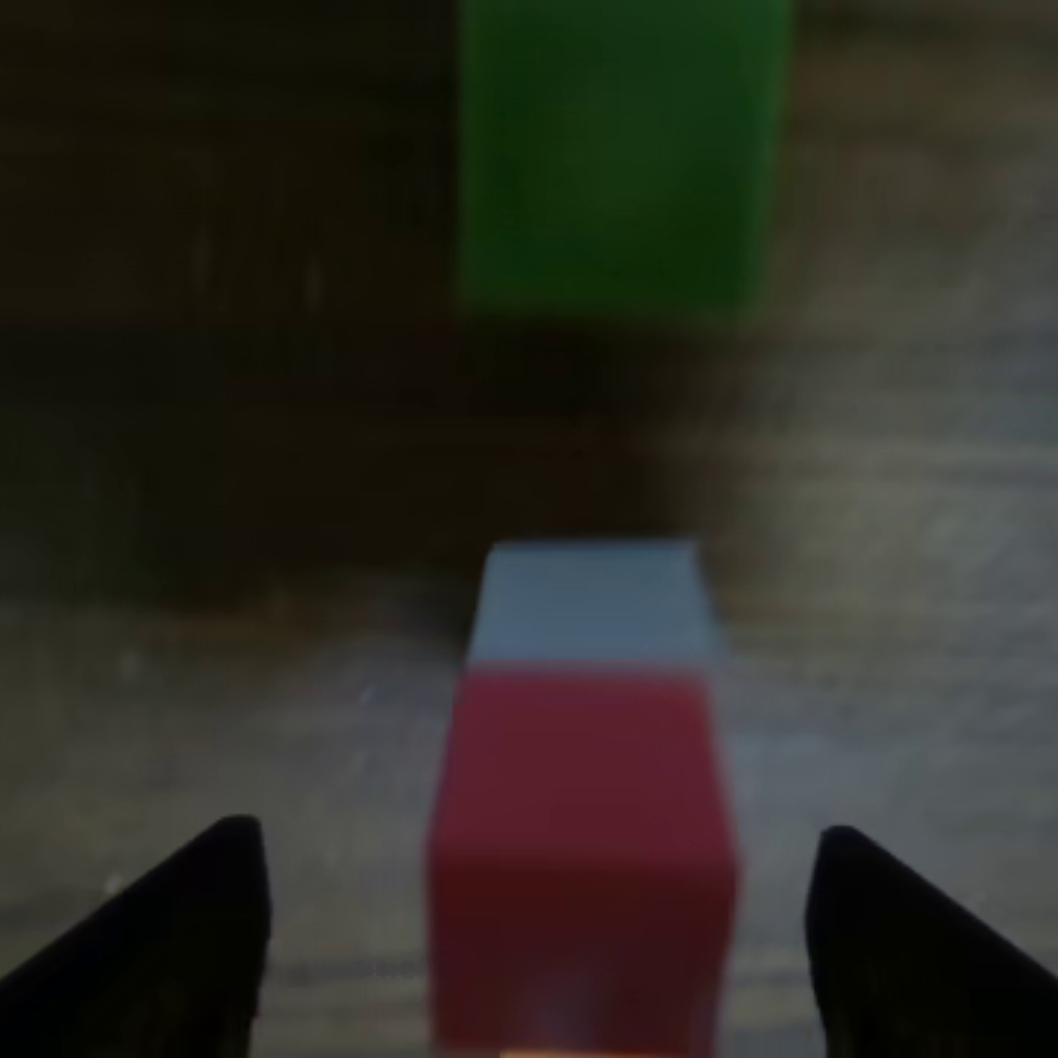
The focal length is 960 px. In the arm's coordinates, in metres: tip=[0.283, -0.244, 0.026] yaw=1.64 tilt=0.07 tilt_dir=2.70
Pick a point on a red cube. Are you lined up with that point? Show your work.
Red cube: at (577, 865)
Going straight down, the gripper lands at: (528, 883)
Error right in the image ≈ 0.005 m
Error up in the image ≈ 0.016 m
Image right, in the arm's axes = (cos(yaw), sin(yaw)) = (cos(1.64), sin(1.64)) = (-0.069, 0.998)
Image up, in the arm's axes = (-sin(yaw), cos(yaw)) = (-0.998, -0.069)
Move = error right × image right + error up × image up = 0.005 × (-0.069, 0.998) + 0.016 × (-0.998, -0.069) = (-0.016, 0.004) m
Target = tip + move = (0.283, -0.244) + (-0.016, 0.004) = (0.267, -0.240) m
Length of the move = √((-0.016)² + 0.004²) = 0.016 m
Lined up (within 0.02 m)? 0.016 < 0.02, so yes
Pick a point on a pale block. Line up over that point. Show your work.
Pale block: at (598, 606)
Going straight down, the gripper lands at: (528, 883)
Error right in the image ≈ 0.008 m
Error up in the image ≈ 0.019 m
Image right, in the arm's axes = (cos(yaw), sin(yaw)) = (cos(1.64), sin(1.64)) = (-0.069, 0.998)
Image up, in the arm's axes = (-sin(yaw), cos(yaw)) = (-0.998, -0.069)
Move = error right × image right + error up × image up = 0.008 × (-0.069, 0.998) + 0.019 × (-0.998, -0.069) = (-0.020, 0.007) m
Target = tip + move = (0.283, -0.244) + (-0.020, 0.007) = (0.263, -0.237) m
Length of the move = √((-0.020)² + 0.007²) = 0.021 m
Lined up before moving (within 0.02 m)? 0.021 ≥ 0.02, so no
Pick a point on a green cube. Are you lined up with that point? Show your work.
Green cube: at (606, 148)
Going straight down, the gripper lands at: (528, 883)
Error right in the image ≈ 0.007 m
Error up in the image ≈ 0.069 m
Image right, in the arm's axes = (cos(yaw), sin(yaw)) = (cos(1.64), sin(1.64)) = (-0.069, 0.998)
Image up, in the arm's axes = (-sin(yaw), cos(yaw)) = (-0.998, -0.069)
Move = error right × image right + error up × image up = 0.007 × (-0.069, 0.998) + 0.069 × (-0.998, -0.069) = (-0.069, 0.002) m
Target = tip + move = (0.283, -0.244) + (-0.069, 0.002) = (0.214, -0.242) m
Length of the move = √((-0.069)² + 0.002²) = 0.069 m
Lined up (within 0.02 m)? 0.069 ≥ 0.02, so no
